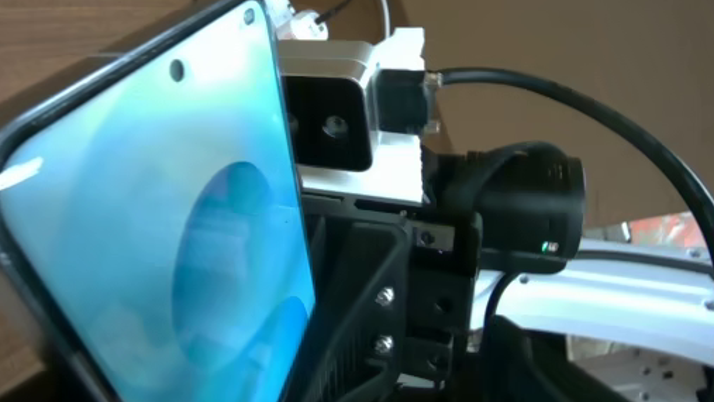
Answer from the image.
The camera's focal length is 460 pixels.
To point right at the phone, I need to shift 2.6 cm to the left and 3.4 cm up.
